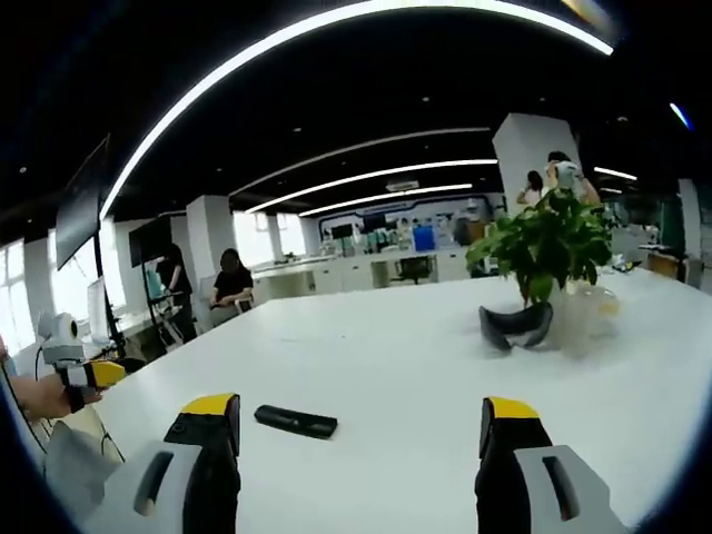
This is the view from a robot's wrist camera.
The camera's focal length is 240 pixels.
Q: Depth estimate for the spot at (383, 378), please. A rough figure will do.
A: 17 in
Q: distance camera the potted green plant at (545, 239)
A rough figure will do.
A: 14 in
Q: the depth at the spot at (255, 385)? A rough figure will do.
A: 18 in
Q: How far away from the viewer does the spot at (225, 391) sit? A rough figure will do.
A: 17 in
